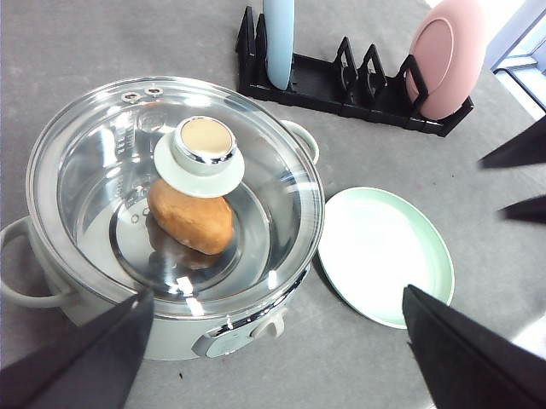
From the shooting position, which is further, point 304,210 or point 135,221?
point 135,221

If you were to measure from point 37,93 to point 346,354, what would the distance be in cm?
50.4

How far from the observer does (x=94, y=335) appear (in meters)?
0.093

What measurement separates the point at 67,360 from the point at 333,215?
48.5cm

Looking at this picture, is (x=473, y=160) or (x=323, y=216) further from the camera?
(x=473, y=160)

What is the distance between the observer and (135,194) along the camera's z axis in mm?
414

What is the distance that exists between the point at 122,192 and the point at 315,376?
28.4 centimetres

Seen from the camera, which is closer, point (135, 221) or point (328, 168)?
point (135, 221)

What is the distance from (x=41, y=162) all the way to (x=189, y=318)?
0.167 m

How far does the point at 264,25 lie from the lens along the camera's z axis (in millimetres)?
535

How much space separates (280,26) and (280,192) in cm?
23.0

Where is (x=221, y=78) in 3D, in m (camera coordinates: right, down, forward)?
(-0.102, -0.204, 0.631)

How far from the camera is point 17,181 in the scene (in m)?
0.429

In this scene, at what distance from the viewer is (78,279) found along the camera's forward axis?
261 mm

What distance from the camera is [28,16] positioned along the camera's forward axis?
56.8 cm

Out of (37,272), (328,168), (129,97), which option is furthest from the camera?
(328,168)

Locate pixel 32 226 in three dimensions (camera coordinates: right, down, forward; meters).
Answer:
(-0.179, 0.016, 0.278)

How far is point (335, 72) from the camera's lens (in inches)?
28.43

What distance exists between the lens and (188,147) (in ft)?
0.925

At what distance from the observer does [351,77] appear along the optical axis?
67.9 centimetres

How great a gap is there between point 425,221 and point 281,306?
0.334 meters

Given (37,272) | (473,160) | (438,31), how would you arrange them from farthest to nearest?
(473,160)
(438,31)
(37,272)

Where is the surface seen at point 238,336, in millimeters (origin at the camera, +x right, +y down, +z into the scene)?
(-38, 109, 321)
